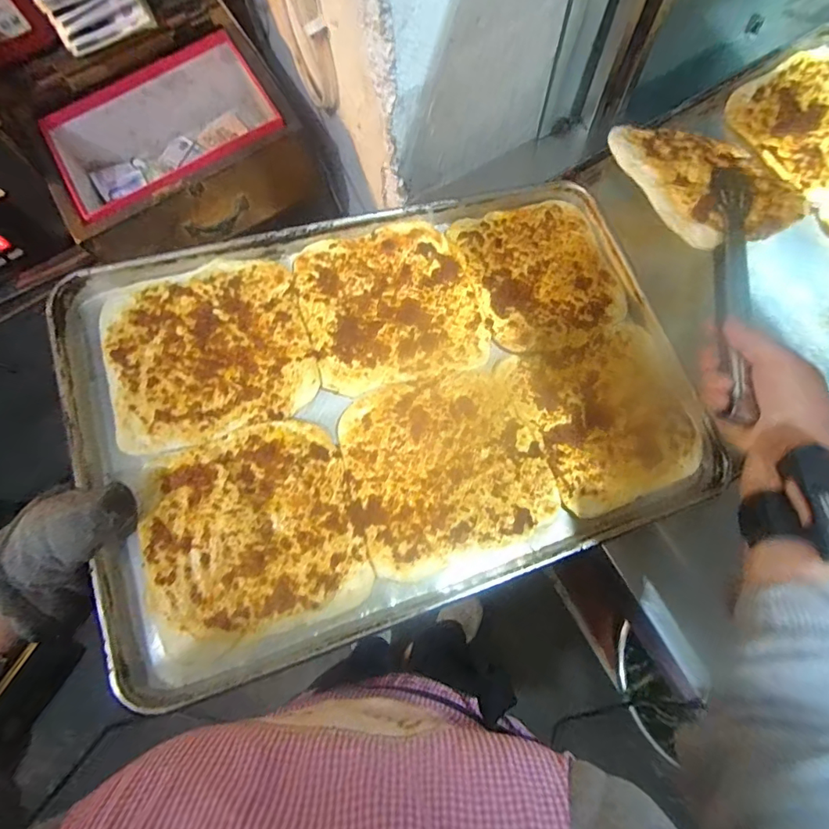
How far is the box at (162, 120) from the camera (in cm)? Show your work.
Edge pixels: (60, 175), (256, 76)
Physical span ≈ 32.2 cm
Span in the image = √((256 − 60)² + (175 − 76)²) = 220 px
Focal length ≈ 480 px
Depth = focal length × physical span / span in the image = 480 × 32.2 / 220 = 70.3 cm
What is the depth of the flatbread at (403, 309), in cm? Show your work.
Edge pixels: (305, 328), (477, 285)
Physical span ≈ 19.1 cm
Span in the image = √((477 − 305)² + (328 − 285)²) = 177 px
Depth = focal length × physical span / span in the image = 480 × 19.1 / 177 = 51.8 cm
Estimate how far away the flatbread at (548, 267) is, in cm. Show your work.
Edge pixels: (512, 208), (574, 346)
Physical span ≈ 17.5 cm
Span in the image = √((574 − 512)² + (346 − 208)²) = 151 px
Depth = focal length × physical span / span in the image = 480 × 17.5 / 151 = 55.6 cm
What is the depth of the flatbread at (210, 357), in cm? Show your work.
Edge pixels: (107, 382), (305, 326)
Physical span ≈ 20.3 cm
Span in the image = √((305 − 107)² + (382 − 326)²) = 206 px
Depth = focal length × physical span / span in the image = 480 × 20.3 / 206 = 47.3 cm
